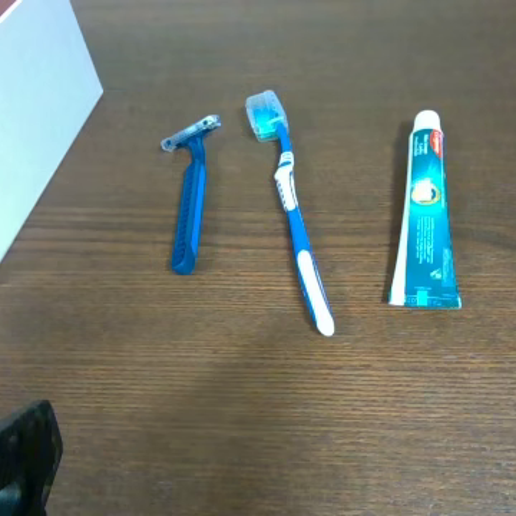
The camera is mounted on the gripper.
Before grasping, in my camera's picture, do I need to go up or down to point straight at the blue razor at (189, 138)? Up
Before grasping, in my camera's picture, do I need to go up or down to point straight at the blue-and-white toothbrush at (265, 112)? Up
how far do I still have to push forward to be even with the teal-and-white toothpaste tube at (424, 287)
Round it. 14 cm
